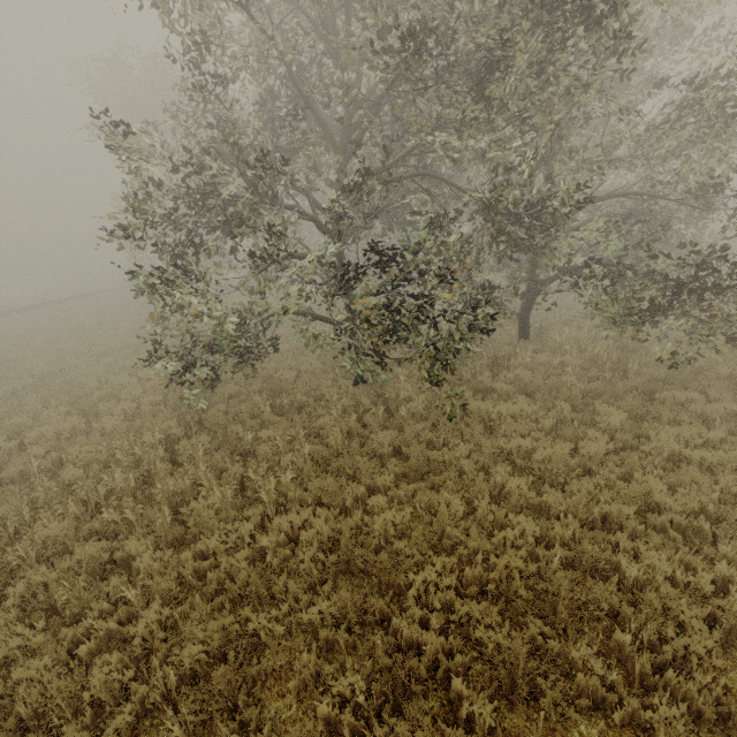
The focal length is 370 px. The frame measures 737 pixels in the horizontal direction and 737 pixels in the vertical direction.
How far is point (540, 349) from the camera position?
40.5 feet

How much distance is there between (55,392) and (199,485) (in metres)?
9.27

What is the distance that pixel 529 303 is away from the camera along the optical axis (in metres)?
12.4

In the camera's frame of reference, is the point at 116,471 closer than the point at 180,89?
Yes

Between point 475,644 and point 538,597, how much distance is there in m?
1.14

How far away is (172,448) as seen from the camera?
888 centimetres

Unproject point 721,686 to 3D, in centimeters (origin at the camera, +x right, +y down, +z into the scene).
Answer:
(374, 338, 391)

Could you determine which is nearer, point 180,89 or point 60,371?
point 180,89

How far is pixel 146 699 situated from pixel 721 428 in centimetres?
1057

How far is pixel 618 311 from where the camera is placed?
886 cm

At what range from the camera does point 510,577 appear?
511 cm

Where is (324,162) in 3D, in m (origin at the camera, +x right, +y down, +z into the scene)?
(-1.13, -5.26, 9.42)

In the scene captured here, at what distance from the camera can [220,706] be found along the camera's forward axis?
12.9ft

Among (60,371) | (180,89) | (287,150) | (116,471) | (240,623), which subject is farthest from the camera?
(60,371)

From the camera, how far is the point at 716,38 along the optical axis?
11.4 metres

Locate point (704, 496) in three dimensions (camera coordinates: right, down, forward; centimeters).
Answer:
(517, 198, 567)

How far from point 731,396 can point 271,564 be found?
10873mm

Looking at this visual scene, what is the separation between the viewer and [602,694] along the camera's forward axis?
378cm

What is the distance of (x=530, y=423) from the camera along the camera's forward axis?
8359mm

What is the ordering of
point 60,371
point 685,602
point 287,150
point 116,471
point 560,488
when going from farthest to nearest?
point 60,371 > point 287,150 > point 116,471 > point 560,488 > point 685,602

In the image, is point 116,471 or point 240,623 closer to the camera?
point 240,623

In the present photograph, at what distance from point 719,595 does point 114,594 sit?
8249 millimetres
